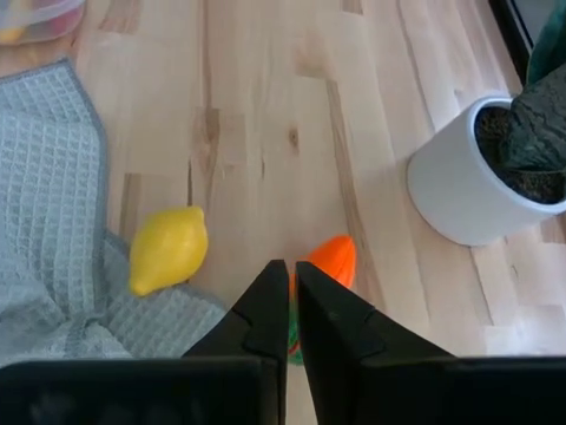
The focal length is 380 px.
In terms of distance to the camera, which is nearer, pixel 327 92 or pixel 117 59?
pixel 117 59

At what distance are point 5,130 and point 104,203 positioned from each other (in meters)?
0.07

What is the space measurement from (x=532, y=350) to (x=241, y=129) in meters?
0.28

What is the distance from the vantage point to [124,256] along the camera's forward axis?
0.767 ft

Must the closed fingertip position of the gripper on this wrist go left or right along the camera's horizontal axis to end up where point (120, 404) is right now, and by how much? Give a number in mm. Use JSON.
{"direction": "left", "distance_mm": 20}

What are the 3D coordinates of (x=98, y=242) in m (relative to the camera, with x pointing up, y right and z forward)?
(-0.018, -0.114, 0.231)

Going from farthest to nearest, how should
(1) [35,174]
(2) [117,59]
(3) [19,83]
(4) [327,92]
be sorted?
(4) [327,92]
(2) [117,59]
(3) [19,83]
(1) [35,174]

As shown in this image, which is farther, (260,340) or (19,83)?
(19,83)

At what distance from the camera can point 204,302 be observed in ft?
0.76

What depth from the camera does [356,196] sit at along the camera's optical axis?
311mm

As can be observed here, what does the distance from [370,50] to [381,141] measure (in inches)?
4.29

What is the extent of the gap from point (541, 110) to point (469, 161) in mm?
57

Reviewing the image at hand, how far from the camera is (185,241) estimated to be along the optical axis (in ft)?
0.72

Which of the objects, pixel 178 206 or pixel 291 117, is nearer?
pixel 178 206

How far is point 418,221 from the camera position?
0.32 meters

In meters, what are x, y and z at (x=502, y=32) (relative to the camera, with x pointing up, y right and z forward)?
(0.213, 0.260, 0.465)

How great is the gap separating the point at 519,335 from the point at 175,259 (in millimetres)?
266

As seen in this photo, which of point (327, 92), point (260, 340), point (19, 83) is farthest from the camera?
point (327, 92)

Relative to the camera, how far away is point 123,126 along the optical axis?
0.27 metres

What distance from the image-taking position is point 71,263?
8.42 inches

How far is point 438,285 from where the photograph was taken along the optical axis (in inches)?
11.80

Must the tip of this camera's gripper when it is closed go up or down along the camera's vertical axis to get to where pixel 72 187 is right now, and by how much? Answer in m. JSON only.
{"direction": "up", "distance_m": 0.034}

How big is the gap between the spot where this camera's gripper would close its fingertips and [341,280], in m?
0.14

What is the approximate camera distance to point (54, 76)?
269 millimetres

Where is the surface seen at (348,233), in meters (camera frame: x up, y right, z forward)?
(-0.016, 0.049, 0.295)

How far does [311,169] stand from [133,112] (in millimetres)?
142

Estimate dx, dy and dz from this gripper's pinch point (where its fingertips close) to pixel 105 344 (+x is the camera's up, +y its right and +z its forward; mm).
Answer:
(-44, -89, 69)
